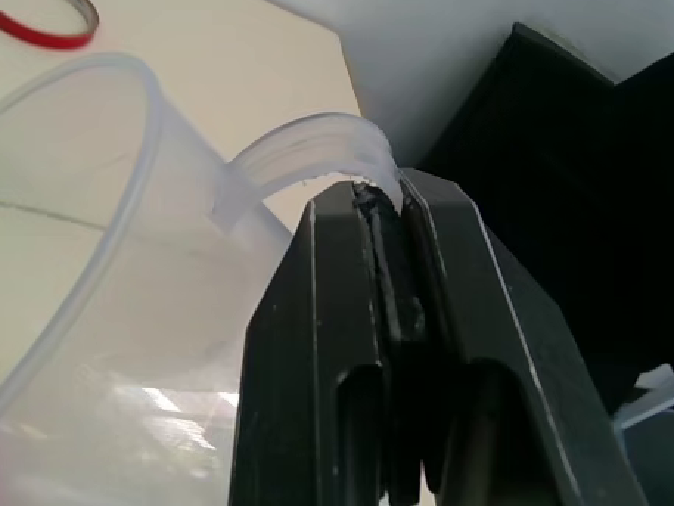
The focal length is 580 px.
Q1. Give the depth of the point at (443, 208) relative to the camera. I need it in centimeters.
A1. 7.1 centimeters

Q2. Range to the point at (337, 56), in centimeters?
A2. 74.4 centimeters

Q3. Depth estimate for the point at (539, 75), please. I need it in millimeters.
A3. 793 millimeters

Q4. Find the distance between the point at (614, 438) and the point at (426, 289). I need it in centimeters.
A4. 2.6 centimeters

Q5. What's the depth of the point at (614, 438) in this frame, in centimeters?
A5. 6.4 centimeters

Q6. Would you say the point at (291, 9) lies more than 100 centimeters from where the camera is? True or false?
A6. false

